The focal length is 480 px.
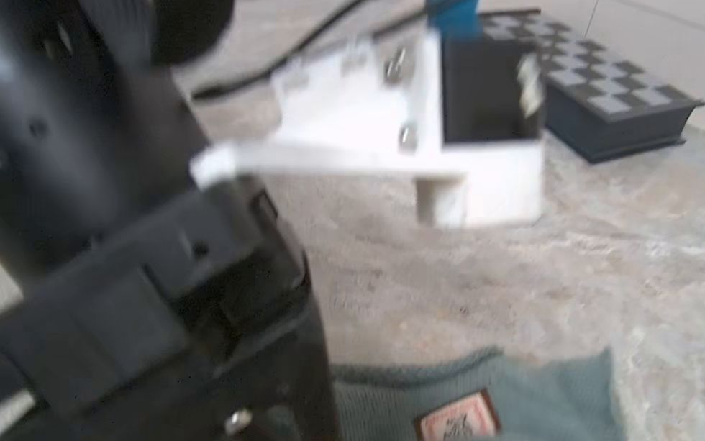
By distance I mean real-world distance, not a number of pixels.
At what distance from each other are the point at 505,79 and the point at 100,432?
11.3 cm

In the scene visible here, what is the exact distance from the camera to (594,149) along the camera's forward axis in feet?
1.39

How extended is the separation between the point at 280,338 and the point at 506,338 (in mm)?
210

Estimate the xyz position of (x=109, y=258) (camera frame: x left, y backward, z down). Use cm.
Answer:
(4.0, -8.5, 0.7)

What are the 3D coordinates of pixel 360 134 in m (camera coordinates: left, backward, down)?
(-0.002, -0.123, -0.019)

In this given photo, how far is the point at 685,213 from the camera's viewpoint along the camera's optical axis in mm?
378

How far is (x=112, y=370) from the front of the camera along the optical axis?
0.282ft

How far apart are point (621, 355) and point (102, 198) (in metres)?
0.28

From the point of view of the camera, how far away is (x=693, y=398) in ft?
0.80

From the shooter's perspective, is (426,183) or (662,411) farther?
(662,411)

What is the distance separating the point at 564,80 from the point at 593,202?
0.13 meters

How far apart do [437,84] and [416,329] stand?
182 millimetres

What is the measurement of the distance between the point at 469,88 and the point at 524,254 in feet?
0.78

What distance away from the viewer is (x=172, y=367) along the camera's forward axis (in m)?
0.09

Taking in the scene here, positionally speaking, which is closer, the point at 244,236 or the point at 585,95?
the point at 244,236

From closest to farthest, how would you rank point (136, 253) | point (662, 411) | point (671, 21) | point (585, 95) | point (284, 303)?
point (136, 253)
point (284, 303)
point (662, 411)
point (585, 95)
point (671, 21)

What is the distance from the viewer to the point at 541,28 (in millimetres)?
569

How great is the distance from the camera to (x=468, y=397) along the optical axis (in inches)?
7.98

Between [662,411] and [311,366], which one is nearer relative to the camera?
[311,366]

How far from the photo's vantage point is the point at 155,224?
86 mm

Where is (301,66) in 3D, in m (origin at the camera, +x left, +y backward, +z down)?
(0.012, -0.130, -0.035)

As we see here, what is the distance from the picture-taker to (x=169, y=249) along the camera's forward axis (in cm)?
8.6

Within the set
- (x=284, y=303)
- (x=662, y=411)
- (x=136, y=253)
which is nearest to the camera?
(x=136, y=253)
